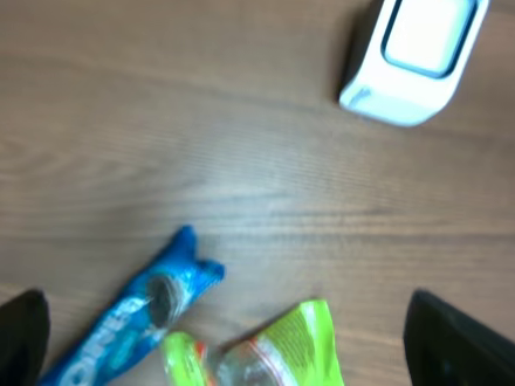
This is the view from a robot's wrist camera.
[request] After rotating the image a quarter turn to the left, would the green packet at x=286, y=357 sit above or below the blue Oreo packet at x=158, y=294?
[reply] above
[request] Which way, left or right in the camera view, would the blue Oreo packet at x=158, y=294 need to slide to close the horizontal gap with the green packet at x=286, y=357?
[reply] right
